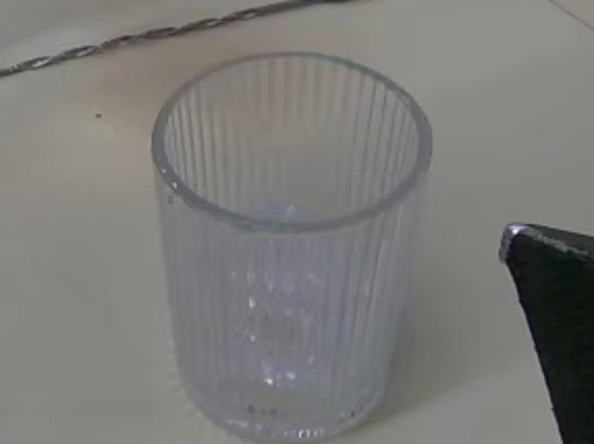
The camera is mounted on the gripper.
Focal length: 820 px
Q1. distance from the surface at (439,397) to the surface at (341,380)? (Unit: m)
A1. About 0.044 metres.

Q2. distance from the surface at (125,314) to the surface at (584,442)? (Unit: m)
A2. About 0.198 metres.

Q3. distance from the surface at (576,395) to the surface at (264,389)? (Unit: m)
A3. About 0.136 metres.

